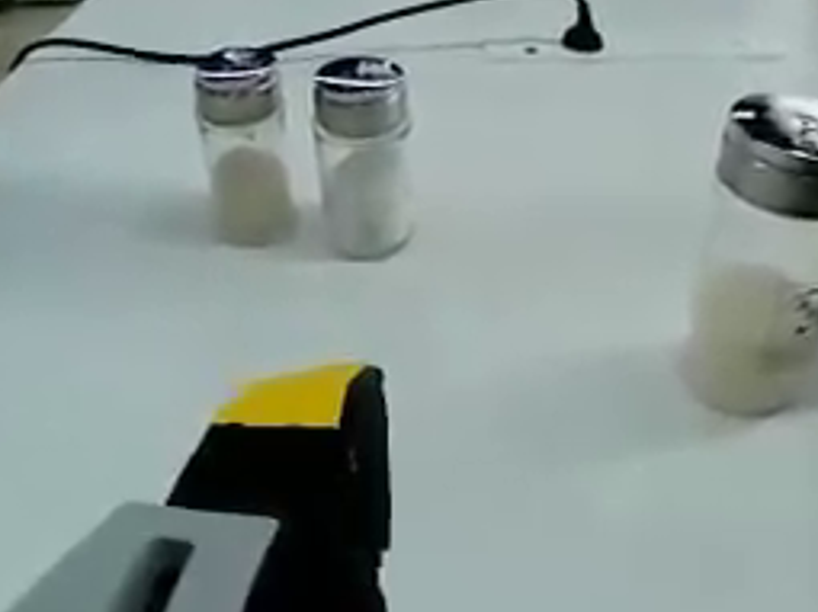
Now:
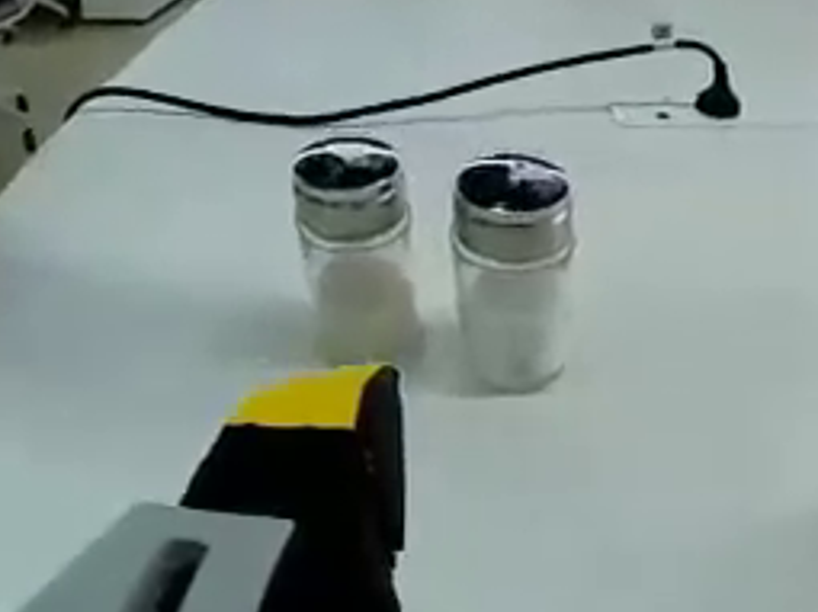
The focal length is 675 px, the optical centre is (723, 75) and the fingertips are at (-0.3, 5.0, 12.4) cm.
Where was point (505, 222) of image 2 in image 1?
[350, 101]
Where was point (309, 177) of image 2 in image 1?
[205, 71]
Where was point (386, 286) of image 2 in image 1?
[267, 173]
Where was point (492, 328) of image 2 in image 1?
[347, 204]
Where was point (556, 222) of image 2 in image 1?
[391, 101]
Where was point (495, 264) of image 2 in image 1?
[345, 141]
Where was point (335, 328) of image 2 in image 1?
[224, 208]
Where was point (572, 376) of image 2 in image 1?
[416, 249]
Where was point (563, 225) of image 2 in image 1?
[398, 104]
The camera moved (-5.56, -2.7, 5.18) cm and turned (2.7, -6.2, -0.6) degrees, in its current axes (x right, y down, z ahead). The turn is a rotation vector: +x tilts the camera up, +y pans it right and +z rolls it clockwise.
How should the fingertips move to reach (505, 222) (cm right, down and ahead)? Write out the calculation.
Match in image 1: (350, 101)
Lens distortion: large, but it mostly cancels out here
With the camera's turn undone = (350, 101) rotated by (-2.7, 6.2, 0.6) degrees = (439, 127)
Shift in y = 127 - 222 = -95 px
Pixels from centre = 127 - 75 = 52 px
Depth = (focal length * move down - pixels from centre * move ahead) / shift = (675 * (-2.7) - 52 * 5.18) / (-95) = (-1822.5 - 269.36) / (-95) = -2091.86 / (-95) = 22.0 cm
Right of the camera ~ -7.5 cm
Down from the camera ~ 5.1 cm
Offset = (right, down, depth) - fingertips = (-7.5, 5.1, 22.0) - (-0.3, 5.0, 12.4) = (-7.2, 0.1, 9.6) cm
Between the fingers? no
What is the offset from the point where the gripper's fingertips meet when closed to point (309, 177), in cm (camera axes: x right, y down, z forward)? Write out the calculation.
Match in image 1: (205, 71)
Lens distortion: too large to triangulate
Depth ~ 20.3 cm
Right of the camera ~ -14.5 cm
Down from the camera ~ 3.6 cm
Offset = (right, down, depth) - fingertips = (-14.5, 3.6, 20.3) - (-0.3, 5.0, 12.4) = (-14.2, -1.4, 7.9) cm
Between the fingers? no
